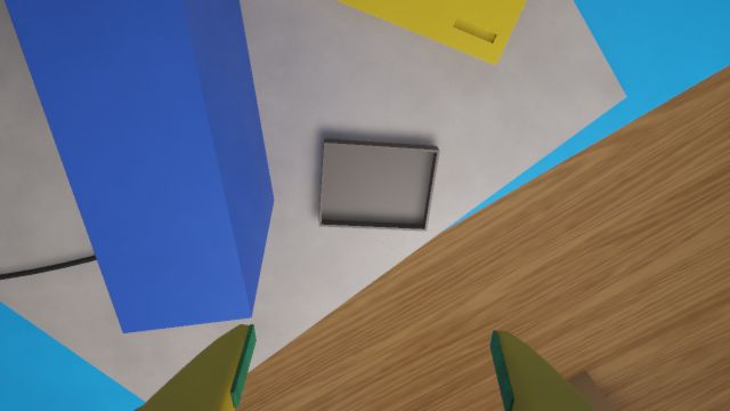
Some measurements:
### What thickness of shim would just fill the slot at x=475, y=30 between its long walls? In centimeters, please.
approximately 0.6 cm

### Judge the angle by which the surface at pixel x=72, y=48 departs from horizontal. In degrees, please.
approximately 0 deg

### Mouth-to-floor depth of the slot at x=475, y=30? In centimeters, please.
approximately 0.3 cm

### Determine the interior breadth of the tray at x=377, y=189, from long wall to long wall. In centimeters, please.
approximately 5.8 cm

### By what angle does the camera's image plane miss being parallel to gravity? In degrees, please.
approximately 65 deg

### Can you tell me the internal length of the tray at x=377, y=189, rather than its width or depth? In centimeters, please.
approximately 7.5 cm

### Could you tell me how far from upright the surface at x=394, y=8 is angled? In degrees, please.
approximately 90 deg

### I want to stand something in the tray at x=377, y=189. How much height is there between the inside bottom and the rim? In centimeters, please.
approximately 0.8 cm

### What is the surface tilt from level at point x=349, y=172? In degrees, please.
approximately 0 deg

